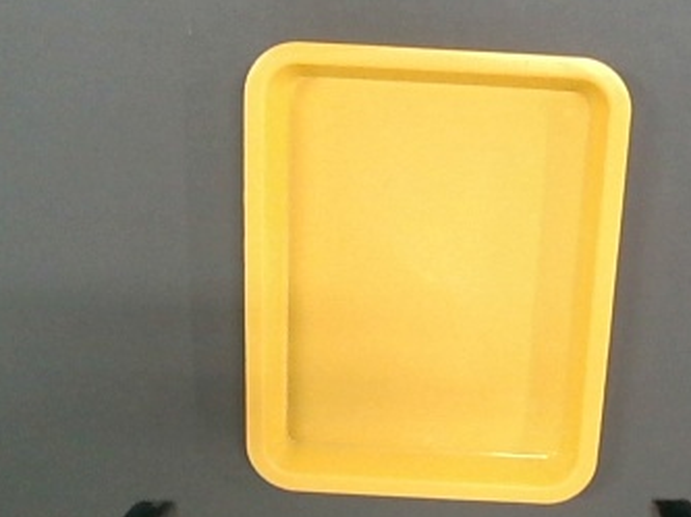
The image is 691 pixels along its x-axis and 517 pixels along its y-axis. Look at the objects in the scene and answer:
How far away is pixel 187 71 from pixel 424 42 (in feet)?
0.563

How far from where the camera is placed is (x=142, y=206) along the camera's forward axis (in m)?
0.623

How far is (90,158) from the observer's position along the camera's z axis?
621 mm

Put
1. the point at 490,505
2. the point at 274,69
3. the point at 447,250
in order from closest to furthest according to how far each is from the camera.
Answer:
the point at 274,69 → the point at 447,250 → the point at 490,505

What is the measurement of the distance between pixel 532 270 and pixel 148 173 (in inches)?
11.56

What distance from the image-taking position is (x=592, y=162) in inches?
21.91

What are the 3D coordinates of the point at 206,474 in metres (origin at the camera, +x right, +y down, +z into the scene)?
(-0.109, 0.173, 0.667)

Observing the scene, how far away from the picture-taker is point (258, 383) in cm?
61.5

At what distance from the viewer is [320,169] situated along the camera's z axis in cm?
59.4

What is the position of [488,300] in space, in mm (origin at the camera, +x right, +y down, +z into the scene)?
(109, 31, 598)

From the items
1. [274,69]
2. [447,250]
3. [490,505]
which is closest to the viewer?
[274,69]

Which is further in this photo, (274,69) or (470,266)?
(470,266)

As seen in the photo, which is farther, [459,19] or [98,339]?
[98,339]

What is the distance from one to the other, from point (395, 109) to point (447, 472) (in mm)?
280

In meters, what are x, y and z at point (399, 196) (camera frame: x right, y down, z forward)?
(0.041, -0.046, 0.590)

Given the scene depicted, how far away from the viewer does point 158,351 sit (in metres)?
0.648

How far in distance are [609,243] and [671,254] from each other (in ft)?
0.199

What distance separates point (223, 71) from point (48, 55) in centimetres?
12.7

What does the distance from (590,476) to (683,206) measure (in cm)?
21.5

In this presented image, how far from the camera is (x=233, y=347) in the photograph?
2.095 feet

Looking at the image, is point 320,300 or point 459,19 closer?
point 459,19

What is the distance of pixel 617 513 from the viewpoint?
2.052ft

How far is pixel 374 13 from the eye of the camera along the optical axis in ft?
1.853
